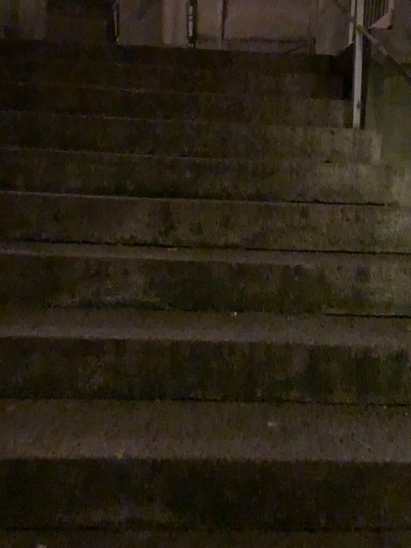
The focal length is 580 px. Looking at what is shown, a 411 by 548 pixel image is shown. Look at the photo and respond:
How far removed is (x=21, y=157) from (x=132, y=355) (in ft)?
4.17

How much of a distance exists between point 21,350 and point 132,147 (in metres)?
1.31

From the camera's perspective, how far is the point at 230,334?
5.06 ft

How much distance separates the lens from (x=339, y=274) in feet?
5.92

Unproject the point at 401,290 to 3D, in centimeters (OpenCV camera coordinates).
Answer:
(61, 5, 181)

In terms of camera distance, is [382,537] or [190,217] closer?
[382,537]

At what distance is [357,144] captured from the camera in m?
2.71

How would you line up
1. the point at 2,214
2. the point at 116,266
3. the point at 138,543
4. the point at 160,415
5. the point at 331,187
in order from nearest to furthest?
the point at 138,543 < the point at 160,415 < the point at 116,266 < the point at 2,214 < the point at 331,187

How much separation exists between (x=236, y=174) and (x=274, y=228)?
40 centimetres

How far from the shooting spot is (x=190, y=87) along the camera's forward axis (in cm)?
313

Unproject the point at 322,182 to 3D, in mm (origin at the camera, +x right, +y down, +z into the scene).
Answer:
(481, -375, 2373)

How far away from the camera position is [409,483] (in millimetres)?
1217

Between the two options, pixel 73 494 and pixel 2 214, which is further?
pixel 2 214

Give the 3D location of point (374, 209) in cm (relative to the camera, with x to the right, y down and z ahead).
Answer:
(64, -24, 219)

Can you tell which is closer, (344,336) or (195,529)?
(195,529)

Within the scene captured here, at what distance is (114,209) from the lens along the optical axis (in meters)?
2.10

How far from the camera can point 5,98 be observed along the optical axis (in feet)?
9.34

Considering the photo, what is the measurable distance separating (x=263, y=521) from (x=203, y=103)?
224cm

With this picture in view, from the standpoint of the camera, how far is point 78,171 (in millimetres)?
2303

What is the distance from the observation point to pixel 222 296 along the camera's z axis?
1765mm

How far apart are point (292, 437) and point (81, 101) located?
218 cm

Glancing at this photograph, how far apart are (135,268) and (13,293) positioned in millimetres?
370

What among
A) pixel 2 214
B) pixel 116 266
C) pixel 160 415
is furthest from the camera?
pixel 2 214
